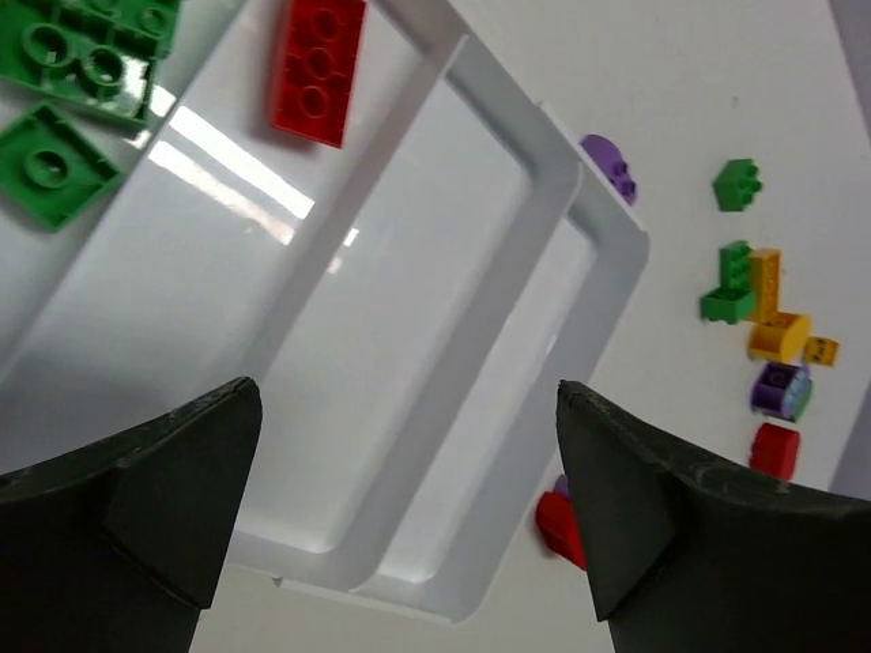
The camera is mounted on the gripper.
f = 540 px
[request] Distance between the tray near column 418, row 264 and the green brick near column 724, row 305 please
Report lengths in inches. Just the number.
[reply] 12.2
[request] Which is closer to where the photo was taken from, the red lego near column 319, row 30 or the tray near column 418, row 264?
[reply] red lego
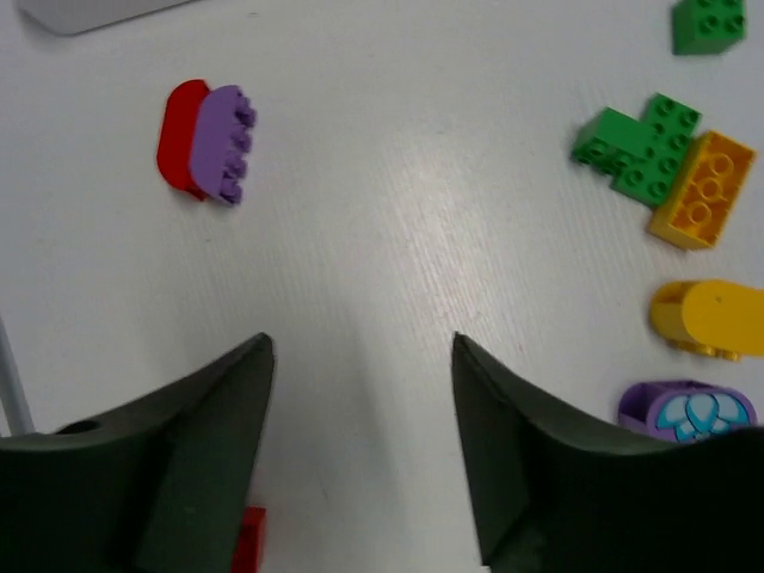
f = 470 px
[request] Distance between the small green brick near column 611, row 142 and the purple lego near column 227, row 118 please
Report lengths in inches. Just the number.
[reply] 8.5
